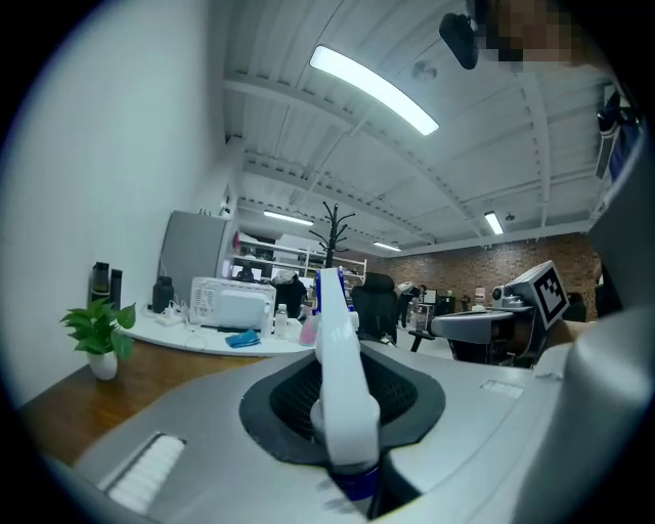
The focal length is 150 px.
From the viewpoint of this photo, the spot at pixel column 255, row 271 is 2.60 meters away.
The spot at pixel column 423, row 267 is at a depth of 4.11 meters.
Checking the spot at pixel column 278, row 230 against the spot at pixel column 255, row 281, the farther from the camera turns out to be the spot at pixel column 278, row 230.
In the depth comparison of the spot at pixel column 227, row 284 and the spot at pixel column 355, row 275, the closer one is the spot at pixel column 227, row 284.
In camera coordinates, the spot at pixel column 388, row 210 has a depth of 3.04 meters.
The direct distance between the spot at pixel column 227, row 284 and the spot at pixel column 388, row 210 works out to 3.16 meters.
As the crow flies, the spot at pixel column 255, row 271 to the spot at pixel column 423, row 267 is 4.31 meters.
